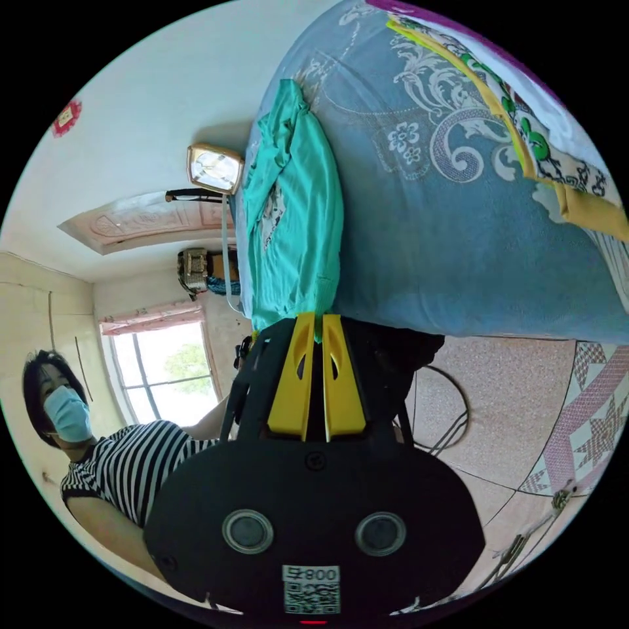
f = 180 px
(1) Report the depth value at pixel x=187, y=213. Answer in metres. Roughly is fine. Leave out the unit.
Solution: 1.4
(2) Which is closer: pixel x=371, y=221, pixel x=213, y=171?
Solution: pixel x=371, y=221
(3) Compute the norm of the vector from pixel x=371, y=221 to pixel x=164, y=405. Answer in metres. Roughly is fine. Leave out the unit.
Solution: 4.4
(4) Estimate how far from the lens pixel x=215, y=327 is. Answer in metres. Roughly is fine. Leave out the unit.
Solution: 3.0
